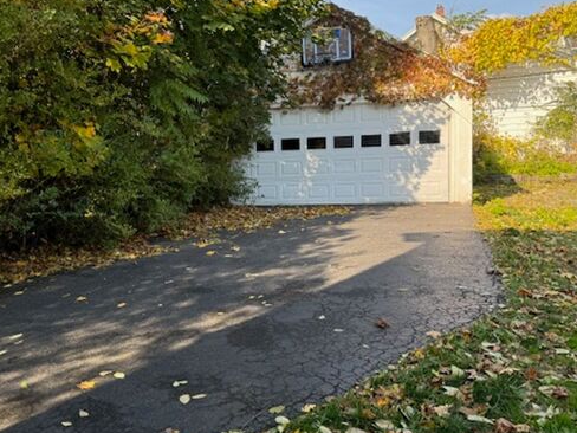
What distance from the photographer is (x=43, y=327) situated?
4.16 meters

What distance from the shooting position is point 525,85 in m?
15.4

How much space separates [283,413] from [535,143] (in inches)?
563

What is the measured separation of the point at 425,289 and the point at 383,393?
7.14ft

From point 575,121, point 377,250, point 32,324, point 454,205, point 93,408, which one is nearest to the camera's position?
point 93,408

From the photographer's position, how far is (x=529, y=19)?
13.2 m

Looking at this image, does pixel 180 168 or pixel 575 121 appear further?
pixel 575 121

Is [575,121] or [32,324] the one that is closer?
[32,324]

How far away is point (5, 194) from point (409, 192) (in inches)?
322

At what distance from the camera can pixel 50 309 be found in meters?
4.64

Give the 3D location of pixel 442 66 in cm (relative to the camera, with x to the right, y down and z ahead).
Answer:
(315, -306, 1096)

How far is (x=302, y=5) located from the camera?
7715mm

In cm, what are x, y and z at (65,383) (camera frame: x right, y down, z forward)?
(-131, 99, 308)

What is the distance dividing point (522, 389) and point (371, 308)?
166 cm

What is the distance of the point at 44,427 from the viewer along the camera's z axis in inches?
101

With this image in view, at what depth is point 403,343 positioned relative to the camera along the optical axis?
11.5ft

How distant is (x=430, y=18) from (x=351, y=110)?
3.42m

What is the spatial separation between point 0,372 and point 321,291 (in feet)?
8.67

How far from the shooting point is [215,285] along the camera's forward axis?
5.22 metres

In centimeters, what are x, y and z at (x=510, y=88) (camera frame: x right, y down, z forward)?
(636, -369, 1547)

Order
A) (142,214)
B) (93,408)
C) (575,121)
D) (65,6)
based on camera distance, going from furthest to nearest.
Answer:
(575,121) > (142,214) > (65,6) > (93,408)

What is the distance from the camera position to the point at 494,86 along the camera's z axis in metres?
15.6
